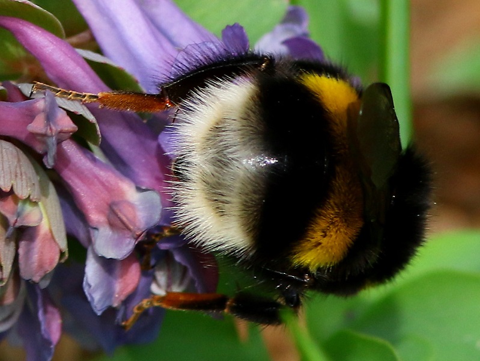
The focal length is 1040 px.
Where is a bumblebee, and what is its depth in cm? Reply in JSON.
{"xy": [286, 178], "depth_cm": 5.5}
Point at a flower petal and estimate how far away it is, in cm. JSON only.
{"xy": [107, 201], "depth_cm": 5.6}
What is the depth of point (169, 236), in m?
0.06
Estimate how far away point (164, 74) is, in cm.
6.0
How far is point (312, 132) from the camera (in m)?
0.06
